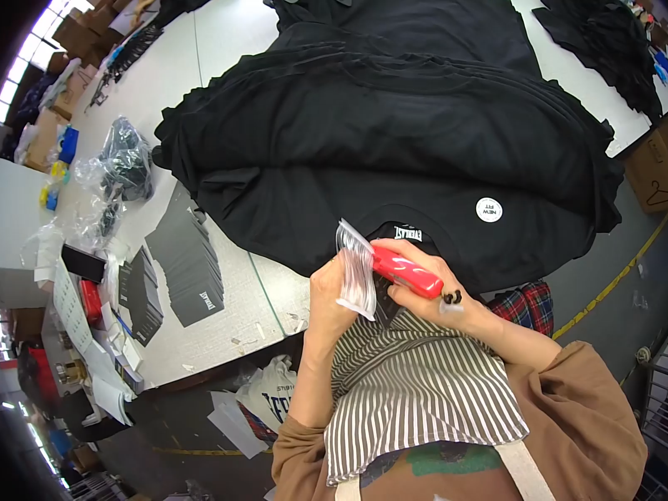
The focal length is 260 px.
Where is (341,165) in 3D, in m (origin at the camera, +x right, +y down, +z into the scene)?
(0.010, -0.122, 0.357)

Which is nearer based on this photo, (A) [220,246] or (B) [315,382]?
(B) [315,382]

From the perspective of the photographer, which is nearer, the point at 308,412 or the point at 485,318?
the point at 485,318

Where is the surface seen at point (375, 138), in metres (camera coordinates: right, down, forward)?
(0.052, -0.148, 0.313)

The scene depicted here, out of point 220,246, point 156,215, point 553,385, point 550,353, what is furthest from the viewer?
point 156,215

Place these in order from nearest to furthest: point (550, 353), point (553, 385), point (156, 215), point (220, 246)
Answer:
point (553, 385), point (550, 353), point (220, 246), point (156, 215)

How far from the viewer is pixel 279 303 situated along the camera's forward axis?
40.7cm

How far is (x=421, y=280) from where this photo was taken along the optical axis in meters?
0.261

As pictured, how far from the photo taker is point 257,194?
36.5 cm

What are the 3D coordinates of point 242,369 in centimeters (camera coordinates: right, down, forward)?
(-51.3, 64.5, 124.2)

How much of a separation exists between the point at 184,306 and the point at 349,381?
37.2 centimetres

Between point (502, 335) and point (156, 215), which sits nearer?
point (502, 335)

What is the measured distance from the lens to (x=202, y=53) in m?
0.542

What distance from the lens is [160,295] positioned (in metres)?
0.472

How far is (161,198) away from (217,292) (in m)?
0.295

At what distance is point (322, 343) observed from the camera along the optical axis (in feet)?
1.000

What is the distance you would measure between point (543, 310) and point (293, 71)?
807 millimetres

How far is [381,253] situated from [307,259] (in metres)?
0.119

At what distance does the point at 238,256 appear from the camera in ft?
1.416

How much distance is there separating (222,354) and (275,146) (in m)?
0.378

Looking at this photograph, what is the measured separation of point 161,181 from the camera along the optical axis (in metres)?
0.501

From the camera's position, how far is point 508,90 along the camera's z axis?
24.1 cm

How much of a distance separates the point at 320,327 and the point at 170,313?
0.381m
